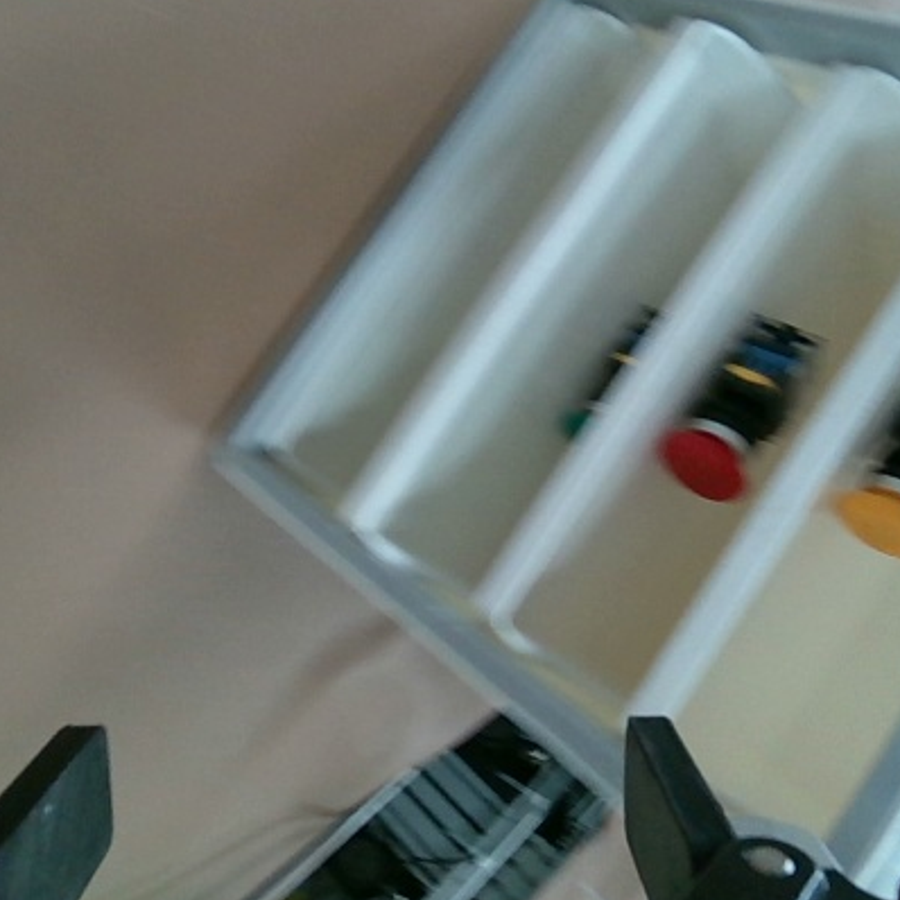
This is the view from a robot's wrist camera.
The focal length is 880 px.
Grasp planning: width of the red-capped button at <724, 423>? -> approx. 1.3 inches
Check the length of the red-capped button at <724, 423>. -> approx. 3.0 inches
